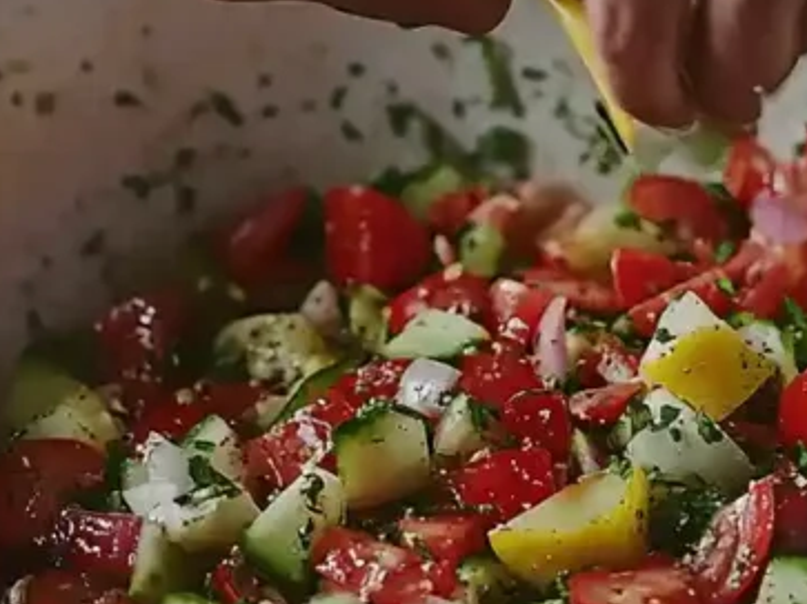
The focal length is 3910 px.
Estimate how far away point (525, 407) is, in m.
0.883
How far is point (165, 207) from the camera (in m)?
0.986
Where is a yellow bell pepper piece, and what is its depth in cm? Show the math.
Pixel: (579, 529)
Opposite edges: (499, 558), (648, 500)
Apparent span = sqrt((648 - 499)**2 + (558 - 500)**2) = 160 px
True span ~ 3.4 cm
Distance from the camera = focal length * true span / apparent span = 3910 * 3.4 / 160 = 83.1 cm
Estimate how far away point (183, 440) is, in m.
0.903
